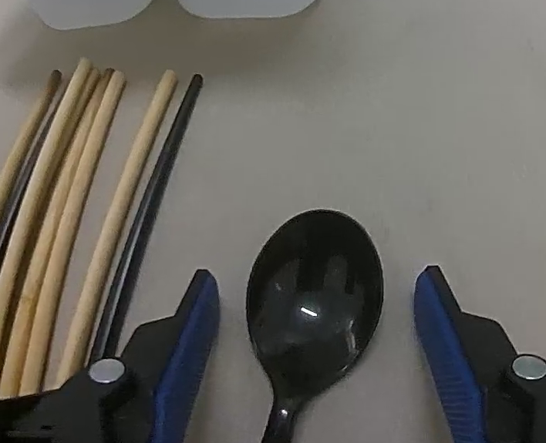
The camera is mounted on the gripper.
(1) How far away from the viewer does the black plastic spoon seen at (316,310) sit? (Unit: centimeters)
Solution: Somewhere near 11.4 centimeters.
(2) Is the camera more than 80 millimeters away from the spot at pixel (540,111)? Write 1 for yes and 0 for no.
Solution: 1
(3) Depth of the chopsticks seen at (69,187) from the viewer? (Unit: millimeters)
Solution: 156 millimeters, roughly.
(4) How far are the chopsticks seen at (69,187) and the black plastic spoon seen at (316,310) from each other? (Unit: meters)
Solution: Straight line: 0.097 meters.
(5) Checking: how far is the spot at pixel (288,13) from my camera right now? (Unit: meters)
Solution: 0.179 meters, roughly.
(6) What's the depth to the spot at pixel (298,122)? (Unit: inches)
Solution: The spot at pixel (298,122) sits about 6.2 inches away.
